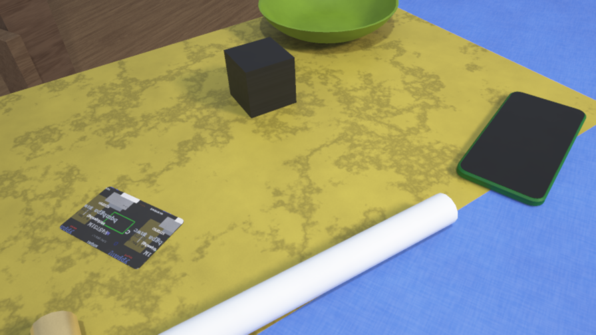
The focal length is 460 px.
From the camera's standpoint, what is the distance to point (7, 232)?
36.8 centimetres

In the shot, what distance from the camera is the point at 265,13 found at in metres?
0.593

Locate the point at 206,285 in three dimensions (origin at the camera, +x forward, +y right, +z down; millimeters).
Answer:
(325, -64, 83)

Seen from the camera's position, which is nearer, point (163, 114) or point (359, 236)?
point (359, 236)

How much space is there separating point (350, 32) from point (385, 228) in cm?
28.8

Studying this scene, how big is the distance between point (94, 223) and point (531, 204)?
0.350 metres

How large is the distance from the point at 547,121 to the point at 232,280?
1.076 ft

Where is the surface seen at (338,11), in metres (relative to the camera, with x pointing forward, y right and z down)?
(0.648, 0.057, -0.219)

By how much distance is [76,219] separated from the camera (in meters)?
0.375

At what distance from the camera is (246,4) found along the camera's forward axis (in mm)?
2764

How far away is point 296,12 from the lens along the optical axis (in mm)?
643

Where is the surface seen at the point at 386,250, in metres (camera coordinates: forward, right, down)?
(0.320, 0.062, 0.057)

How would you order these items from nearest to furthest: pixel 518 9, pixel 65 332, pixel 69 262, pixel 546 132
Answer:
1. pixel 65 332
2. pixel 69 262
3. pixel 546 132
4. pixel 518 9

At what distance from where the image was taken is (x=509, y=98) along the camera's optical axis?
46.9 cm

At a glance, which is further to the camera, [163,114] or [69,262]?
[163,114]

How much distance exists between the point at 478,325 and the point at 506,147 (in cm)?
18.1

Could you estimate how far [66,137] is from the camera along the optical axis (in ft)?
1.503

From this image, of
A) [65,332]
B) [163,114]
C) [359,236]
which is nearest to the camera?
[65,332]

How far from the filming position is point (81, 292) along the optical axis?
0.325 metres

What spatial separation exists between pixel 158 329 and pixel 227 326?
0.055m

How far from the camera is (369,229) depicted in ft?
1.076

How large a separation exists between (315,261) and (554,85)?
36.1 cm
